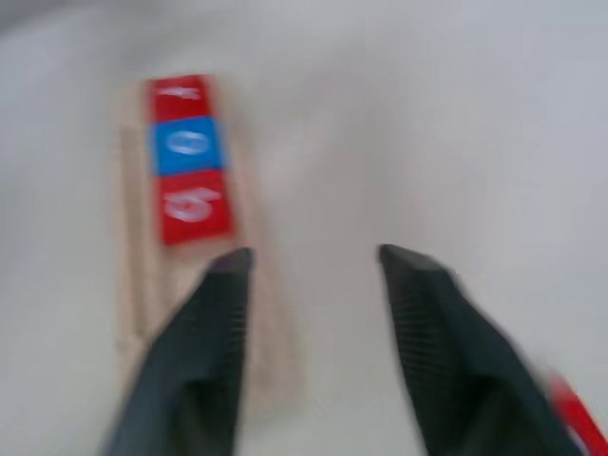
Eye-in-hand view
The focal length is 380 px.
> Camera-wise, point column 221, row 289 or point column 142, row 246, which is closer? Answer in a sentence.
Point column 221, row 289 is nearer the lens.
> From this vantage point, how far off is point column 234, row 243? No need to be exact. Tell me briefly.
Close to 167 mm.
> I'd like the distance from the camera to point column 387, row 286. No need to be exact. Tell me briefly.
Roughly 94 mm from the viewpoint.
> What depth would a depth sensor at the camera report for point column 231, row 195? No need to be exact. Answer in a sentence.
I'd estimate 176 mm.
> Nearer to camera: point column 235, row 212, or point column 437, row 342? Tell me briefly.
Closer: point column 437, row 342
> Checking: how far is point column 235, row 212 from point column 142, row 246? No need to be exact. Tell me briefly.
About 44 mm apart.
